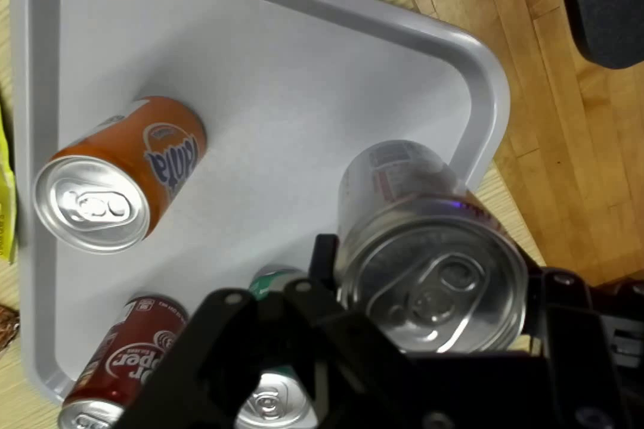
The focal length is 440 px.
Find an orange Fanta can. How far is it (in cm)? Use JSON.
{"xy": [168, 140], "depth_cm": 24.4}
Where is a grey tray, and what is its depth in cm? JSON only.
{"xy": [267, 113], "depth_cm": 29.3}
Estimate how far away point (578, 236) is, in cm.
117.4
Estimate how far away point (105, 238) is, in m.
0.217
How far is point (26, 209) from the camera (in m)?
0.309
